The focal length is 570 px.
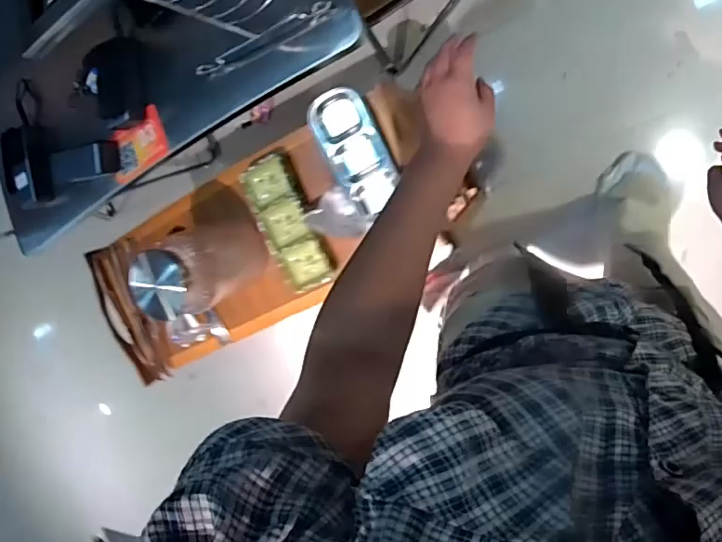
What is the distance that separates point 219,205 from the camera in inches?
35.82

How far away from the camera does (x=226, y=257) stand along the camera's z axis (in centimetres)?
91.7

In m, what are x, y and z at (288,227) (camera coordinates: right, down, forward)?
(-0.111, -0.062, 0.859)

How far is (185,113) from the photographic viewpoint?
86.8 centimetres

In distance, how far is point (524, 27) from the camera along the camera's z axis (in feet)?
4.21

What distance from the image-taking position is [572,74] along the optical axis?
1.26 meters

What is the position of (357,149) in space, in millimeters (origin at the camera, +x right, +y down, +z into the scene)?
(-7, -170, 806)

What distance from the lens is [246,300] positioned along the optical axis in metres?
0.92

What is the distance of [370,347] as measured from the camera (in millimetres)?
434

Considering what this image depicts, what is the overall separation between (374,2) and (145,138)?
736 millimetres

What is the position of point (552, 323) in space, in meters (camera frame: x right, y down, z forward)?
(0.156, 0.046, 0.452)

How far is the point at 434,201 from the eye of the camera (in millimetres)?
493

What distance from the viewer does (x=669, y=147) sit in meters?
1.21
